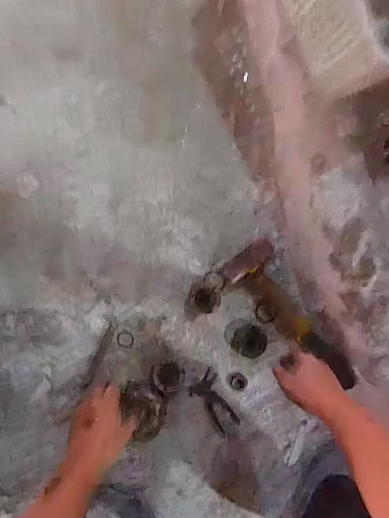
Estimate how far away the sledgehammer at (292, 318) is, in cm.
86.1
